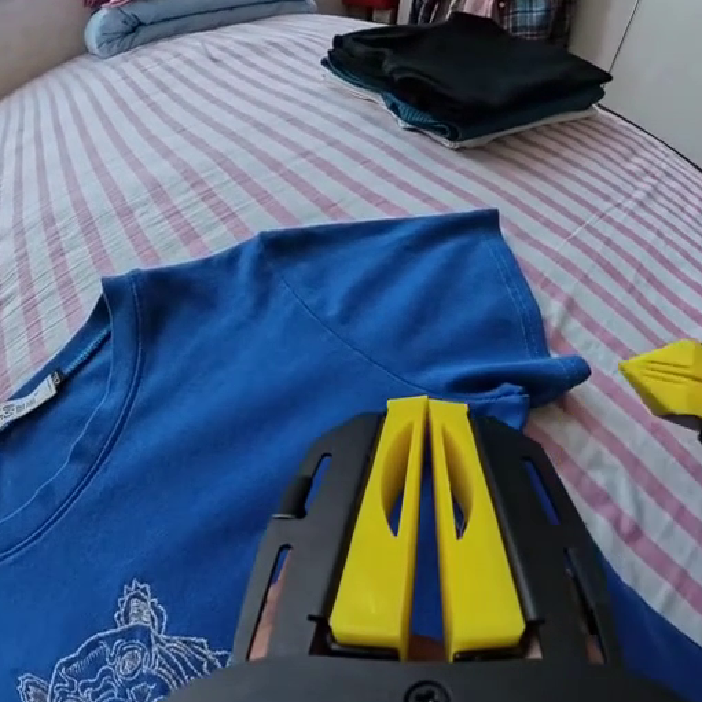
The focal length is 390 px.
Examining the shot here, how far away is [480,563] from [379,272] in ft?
0.88

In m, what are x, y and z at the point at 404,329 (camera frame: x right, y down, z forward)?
(0.038, -0.016, 0.279)

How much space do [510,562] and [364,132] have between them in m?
0.53

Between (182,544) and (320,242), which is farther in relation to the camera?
(320,242)

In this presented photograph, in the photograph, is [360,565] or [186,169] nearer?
[360,565]

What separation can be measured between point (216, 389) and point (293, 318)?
0.08 metres

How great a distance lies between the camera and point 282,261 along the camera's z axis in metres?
0.32

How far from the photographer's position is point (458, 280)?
0.31 metres

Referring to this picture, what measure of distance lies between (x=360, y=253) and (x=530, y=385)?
17.7cm

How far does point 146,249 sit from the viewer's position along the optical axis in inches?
13.80

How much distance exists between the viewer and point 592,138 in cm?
50.6

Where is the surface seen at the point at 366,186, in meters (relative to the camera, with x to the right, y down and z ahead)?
(0.012, -0.177, 0.400)

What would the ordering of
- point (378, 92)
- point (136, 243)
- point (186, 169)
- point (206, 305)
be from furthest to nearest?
point (378, 92) > point (186, 169) > point (136, 243) > point (206, 305)

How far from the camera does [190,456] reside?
230 millimetres

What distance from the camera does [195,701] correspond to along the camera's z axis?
42 mm

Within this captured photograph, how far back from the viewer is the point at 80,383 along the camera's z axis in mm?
263

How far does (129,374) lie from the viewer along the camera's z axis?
26.4 cm

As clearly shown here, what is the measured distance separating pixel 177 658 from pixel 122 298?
0.25m

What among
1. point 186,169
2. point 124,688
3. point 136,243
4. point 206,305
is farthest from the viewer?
point 186,169

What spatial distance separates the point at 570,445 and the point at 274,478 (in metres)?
0.20

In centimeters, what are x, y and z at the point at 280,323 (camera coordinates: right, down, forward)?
(-5.2, -2.1, 28.8)

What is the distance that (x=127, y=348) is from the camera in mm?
273

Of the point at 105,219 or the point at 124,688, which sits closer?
the point at 124,688
